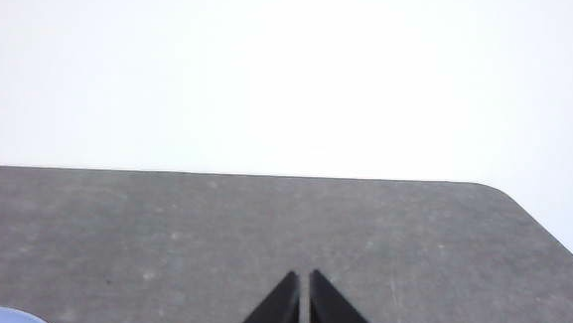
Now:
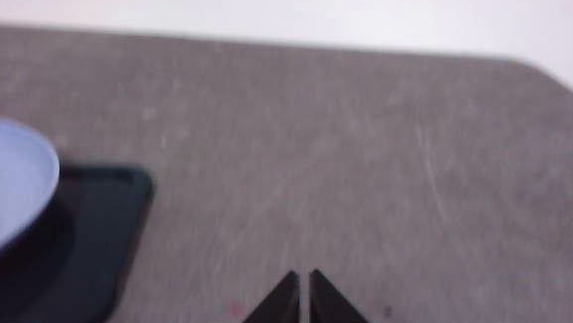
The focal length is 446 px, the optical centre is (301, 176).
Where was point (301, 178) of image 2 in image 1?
out of view
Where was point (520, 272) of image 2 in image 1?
out of view
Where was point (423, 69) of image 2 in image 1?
[402, 199]
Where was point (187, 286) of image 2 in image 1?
out of view
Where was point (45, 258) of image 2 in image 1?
out of view
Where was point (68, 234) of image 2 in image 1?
out of view
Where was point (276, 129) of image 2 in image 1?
[264, 287]
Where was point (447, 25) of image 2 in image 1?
[423, 154]
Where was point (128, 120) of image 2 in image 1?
[130, 285]
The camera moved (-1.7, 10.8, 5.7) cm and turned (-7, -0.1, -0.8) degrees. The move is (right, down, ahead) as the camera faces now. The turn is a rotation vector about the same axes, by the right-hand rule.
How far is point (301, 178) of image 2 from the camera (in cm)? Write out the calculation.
In image 1: out of view, so can't triangulate
Estimated depth ~ 38.2 cm
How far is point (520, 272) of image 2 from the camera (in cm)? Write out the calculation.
In image 1: out of view, so can't triangulate
Estimated depth ~ 31.2 cm
